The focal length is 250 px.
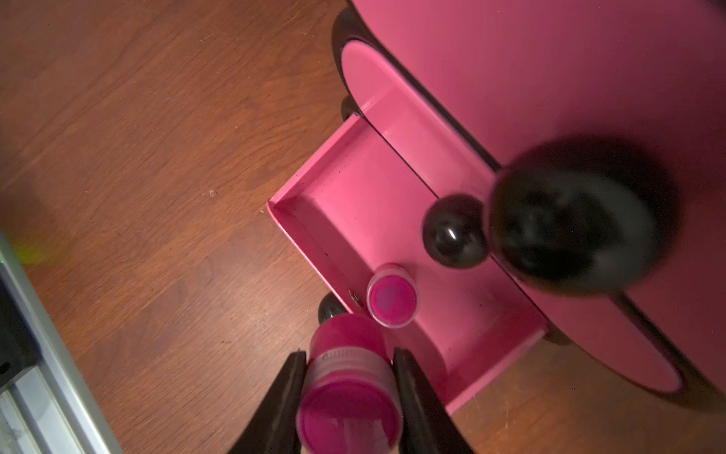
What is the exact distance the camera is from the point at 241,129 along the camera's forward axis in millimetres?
212

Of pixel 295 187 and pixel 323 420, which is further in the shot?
pixel 295 187

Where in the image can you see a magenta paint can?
(347,392)

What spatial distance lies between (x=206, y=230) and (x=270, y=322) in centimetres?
8.7

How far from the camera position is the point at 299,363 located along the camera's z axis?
0.082 metres

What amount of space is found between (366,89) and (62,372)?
30.3 cm

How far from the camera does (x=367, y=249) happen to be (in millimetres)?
197

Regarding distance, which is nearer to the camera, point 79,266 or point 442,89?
point 442,89

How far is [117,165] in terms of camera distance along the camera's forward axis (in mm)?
212

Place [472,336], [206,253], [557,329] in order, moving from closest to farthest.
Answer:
1. [557,329]
2. [472,336]
3. [206,253]

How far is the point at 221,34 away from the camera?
0.713 feet

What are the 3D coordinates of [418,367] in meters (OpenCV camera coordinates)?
(0.021, 0.044, 0.085)

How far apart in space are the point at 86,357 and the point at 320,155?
0.792 feet

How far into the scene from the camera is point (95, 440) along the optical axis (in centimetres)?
19.8

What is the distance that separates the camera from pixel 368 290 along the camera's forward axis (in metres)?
0.162

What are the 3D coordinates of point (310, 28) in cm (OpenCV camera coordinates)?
(-3.8, -15.5, 21.6)

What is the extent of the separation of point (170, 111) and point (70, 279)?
0.152 m

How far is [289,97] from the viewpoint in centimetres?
21.2
